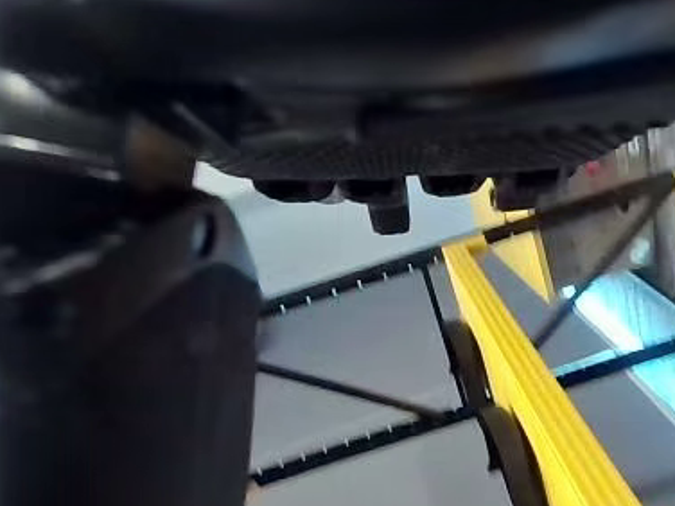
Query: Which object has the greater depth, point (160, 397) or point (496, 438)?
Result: Point (496, 438)
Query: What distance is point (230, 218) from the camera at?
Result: About 70 millimeters
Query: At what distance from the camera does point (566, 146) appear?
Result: About 74 millimeters
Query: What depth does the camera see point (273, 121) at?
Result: About 63 millimeters
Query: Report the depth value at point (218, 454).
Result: About 60 millimeters
